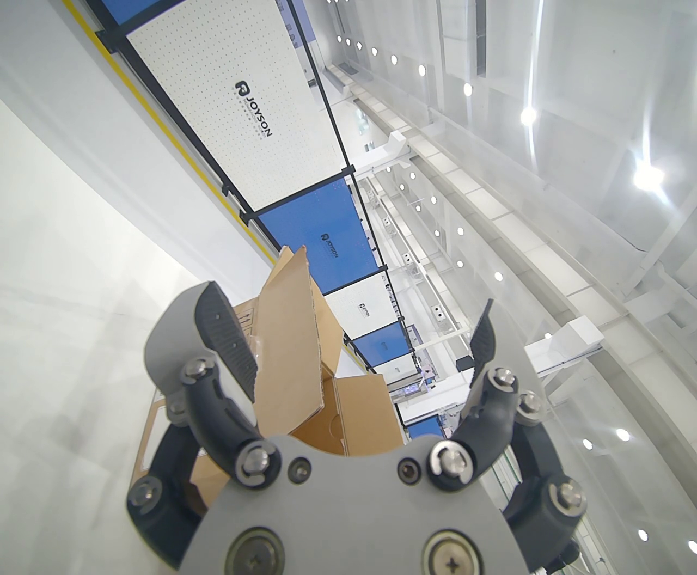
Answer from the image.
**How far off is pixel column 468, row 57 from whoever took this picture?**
Pixel column 468, row 57 sits about 530.8cm away.

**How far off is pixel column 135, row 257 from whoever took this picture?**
Pixel column 135, row 257 sits about 40.3cm away.

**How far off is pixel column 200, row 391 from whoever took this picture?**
Pixel column 200, row 391 sits about 7.2cm away.

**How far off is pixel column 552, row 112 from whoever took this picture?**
Pixel column 552, row 112 sits about 453.1cm away.

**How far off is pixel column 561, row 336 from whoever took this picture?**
Pixel column 561, row 336 sits about 501.6cm away.

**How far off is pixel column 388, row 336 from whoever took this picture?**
Pixel column 388, row 336 sits about 436.5cm away.

